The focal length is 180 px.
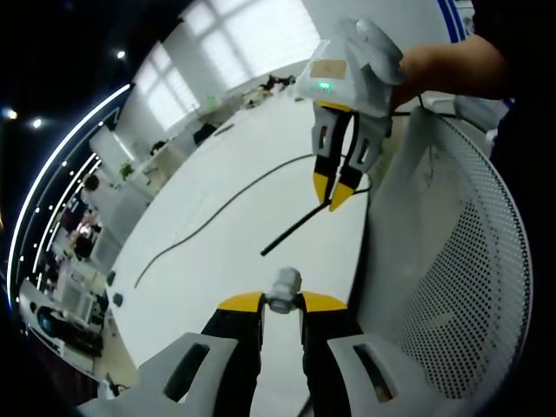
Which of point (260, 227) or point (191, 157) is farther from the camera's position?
point (191, 157)

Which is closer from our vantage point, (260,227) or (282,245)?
(282,245)

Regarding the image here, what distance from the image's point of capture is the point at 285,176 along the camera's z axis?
523mm

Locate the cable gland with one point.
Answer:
(284, 285)

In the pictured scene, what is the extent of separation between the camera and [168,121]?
3.065 meters

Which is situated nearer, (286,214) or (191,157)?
(286,214)

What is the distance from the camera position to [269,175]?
560 mm

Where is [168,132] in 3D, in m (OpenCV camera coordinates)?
(-2.541, -1.753, 3.318)

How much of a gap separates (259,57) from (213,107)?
1.037 m

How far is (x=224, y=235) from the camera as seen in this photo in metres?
0.467

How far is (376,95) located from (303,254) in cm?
29.7

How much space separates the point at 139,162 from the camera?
396.1 cm

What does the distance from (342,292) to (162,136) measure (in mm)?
4700

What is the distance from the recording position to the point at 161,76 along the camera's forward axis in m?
2.190

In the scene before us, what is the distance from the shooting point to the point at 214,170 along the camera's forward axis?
0.779 meters

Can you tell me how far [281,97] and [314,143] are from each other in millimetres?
1304

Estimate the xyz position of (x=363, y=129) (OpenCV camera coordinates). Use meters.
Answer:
(0.077, -0.076, 0.147)

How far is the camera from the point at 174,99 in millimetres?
2606
